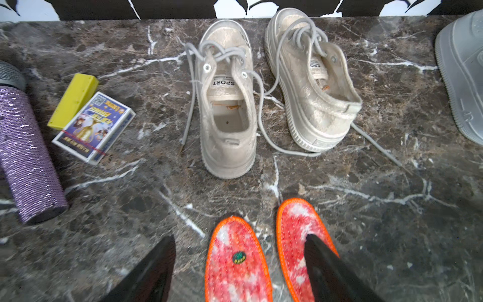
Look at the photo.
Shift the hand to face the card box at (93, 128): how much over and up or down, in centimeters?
20.2 left and 0.1 up
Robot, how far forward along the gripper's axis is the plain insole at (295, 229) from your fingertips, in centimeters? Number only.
9.0
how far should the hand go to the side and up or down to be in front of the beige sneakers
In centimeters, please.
9.9 right and 3.3 up
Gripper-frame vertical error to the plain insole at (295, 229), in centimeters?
10.4 down
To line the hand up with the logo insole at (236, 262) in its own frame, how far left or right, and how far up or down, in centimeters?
0.1 left and 12.1 down
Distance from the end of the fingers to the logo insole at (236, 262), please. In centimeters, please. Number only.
13.5
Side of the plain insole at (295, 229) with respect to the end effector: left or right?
right
